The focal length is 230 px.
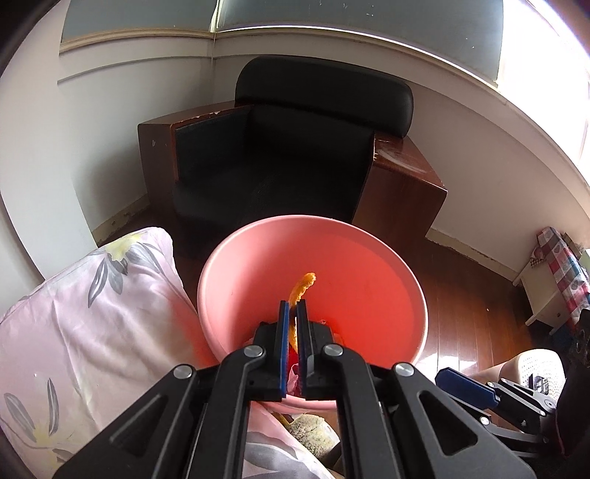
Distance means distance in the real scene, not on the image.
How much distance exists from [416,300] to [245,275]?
0.199 metres

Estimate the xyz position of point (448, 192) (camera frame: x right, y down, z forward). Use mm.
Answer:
(839, -311, 992)

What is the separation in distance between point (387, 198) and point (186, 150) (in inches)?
23.36

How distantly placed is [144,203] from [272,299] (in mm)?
1084

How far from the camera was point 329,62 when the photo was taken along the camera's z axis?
2.445 feet

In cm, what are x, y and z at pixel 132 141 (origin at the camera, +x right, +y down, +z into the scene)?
(-78.8, -53.0, 80.8)

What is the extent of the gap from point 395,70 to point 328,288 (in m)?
1.031

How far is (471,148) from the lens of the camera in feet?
2.577

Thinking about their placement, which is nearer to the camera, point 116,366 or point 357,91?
point 116,366

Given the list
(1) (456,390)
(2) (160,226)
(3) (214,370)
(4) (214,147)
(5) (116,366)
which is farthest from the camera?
(2) (160,226)

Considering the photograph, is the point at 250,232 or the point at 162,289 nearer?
the point at 162,289

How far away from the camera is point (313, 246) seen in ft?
0.975

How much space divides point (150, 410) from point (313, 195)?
653mm

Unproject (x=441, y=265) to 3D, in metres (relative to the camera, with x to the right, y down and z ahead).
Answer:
(0.815, 0.084, 1.057)

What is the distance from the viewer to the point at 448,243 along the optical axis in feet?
3.822

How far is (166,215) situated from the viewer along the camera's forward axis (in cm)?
73.2

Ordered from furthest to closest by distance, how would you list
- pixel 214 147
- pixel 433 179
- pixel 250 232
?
pixel 214 147 → pixel 433 179 → pixel 250 232

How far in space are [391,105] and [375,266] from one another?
0.804 meters

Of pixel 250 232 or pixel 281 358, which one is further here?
pixel 250 232

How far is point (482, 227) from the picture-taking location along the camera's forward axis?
100.8cm

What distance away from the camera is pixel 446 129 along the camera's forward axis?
2.608 feet

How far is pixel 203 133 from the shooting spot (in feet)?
2.117

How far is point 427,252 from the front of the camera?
112.1cm
